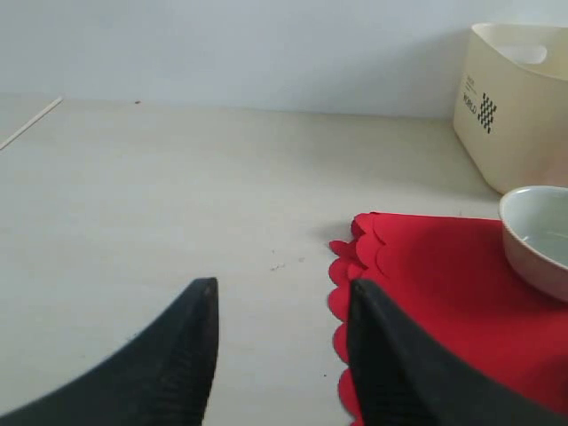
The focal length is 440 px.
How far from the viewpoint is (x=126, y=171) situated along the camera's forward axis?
485 mm

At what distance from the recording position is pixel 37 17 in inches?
23.27

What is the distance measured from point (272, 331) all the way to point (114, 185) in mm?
251

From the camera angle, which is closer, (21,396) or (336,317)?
(21,396)

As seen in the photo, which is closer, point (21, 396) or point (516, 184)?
point (21, 396)

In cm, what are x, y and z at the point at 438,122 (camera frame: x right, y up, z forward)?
(22.1, 9.9, 62.0)

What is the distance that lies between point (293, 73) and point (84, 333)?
16.98 inches

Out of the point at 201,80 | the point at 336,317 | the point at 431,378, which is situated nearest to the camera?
the point at 431,378

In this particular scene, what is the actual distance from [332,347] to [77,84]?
545 mm

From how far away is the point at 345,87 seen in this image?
61.7 cm

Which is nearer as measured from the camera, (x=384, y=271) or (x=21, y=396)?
(x=21, y=396)

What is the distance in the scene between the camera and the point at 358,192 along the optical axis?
465 millimetres

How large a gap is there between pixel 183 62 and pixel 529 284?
496 millimetres

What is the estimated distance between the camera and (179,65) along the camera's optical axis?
615 mm

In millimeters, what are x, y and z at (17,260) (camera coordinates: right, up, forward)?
(-218, -55, 364)

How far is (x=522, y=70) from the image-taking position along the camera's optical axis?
1.365ft

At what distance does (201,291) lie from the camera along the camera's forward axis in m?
0.104

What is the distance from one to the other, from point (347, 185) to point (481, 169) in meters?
0.154

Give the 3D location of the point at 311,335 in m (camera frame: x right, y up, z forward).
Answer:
(0.020, -0.100, 0.308)

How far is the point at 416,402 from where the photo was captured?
0.067 meters

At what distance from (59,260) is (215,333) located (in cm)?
30.2

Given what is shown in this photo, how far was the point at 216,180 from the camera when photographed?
47.5 centimetres

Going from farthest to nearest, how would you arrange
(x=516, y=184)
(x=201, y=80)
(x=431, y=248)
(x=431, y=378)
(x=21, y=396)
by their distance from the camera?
(x=201, y=80) > (x=516, y=184) > (x=431, y=248) > (x=21, y=396) > (x=431, y=378)
